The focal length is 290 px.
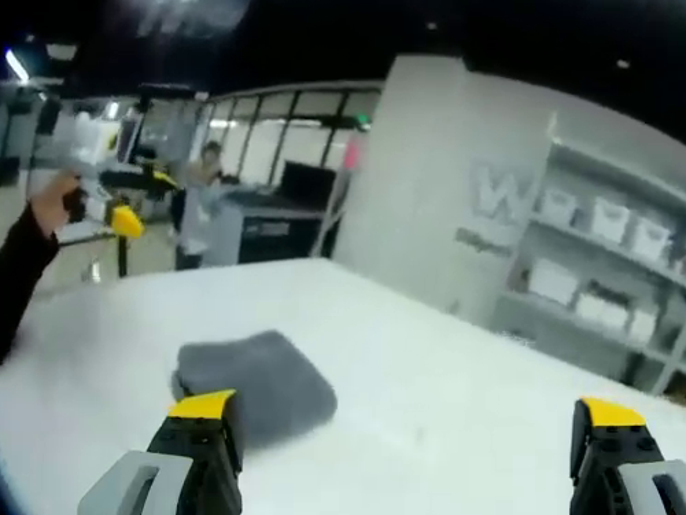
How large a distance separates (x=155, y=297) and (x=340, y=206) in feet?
10.53

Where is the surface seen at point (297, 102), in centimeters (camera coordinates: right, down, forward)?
(-93.6, -276.3, 468.9)

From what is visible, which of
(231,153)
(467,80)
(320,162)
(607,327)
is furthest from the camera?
(231,153)

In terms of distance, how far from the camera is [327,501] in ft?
0.80

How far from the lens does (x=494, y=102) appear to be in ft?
8.35

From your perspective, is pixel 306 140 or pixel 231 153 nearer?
pixel 306 140

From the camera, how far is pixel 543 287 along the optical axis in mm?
1950

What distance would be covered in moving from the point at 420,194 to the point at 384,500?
3.13 metres

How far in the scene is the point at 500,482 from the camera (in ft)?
0.91

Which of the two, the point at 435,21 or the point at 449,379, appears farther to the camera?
the point at 435,21

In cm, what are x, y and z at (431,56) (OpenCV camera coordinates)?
(98.0, -257.4, 294.4)

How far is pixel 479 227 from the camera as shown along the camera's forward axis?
273.8cm

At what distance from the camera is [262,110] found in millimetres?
5182

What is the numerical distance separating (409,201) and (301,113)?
281.7 centimetres

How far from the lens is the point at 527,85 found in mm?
2282

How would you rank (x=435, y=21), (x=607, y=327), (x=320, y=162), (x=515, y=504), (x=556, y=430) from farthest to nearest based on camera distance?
1. (x=320, y=162)
2. (x=435, y=21)
3. (x=607, y=327)
4. (x=556, y=430)
5. (x=515, y=504)

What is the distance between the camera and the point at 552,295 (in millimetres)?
1924

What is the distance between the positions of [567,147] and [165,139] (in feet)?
20.82

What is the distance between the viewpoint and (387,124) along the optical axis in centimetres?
335.4

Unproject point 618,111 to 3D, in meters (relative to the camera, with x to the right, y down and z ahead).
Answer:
(2.697, -1.596, 1.685)

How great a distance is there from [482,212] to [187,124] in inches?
231.88

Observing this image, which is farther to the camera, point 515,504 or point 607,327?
point 607,327

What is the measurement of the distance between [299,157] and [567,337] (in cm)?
454.4
